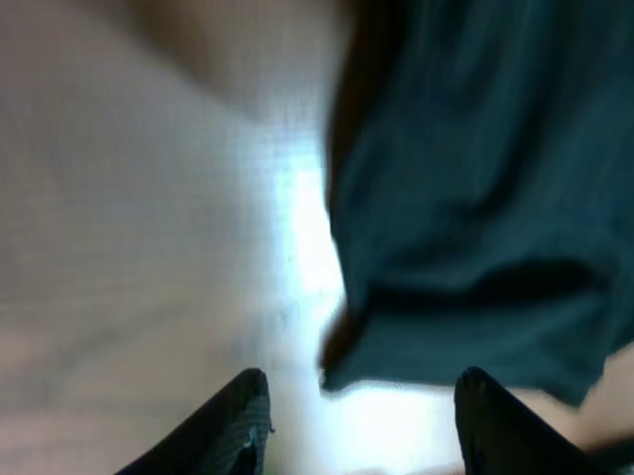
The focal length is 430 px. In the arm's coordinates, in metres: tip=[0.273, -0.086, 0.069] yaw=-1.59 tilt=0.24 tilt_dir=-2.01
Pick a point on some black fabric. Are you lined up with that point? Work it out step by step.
Black fabric: pixel (560, 201)
Where the gripper would land: (316, 214)
Offset right in the picture ~ 0.104 m
Offset up in the picture ~ -0.003 m
Picture right, in the arm's axes = (cos(yaw), sin(yaw)) = (cos(-1.59), sin(-1.59)) = (-0.019, -1.000)
Picture up, in the arm's axes = (-sin(yaw), cos(yaw)) = (1.000, -0.019)
Move = offset right * picture right + offset up * picture up = 0.104 * (-0.019, -1.000) + (-0.003) * (1.000, -0.019) = (-0.005, -0.104) m
Target = tip + move = (0.273, -0.086) + (-0.005, -0.104) = (0.268, -0.190) m
Distance to move = sqrt((-0.005)**2 + (-0.104)**2) = 0.104 m
Lined up (within 0.02 m)? 0.104 >= 0.02, so no
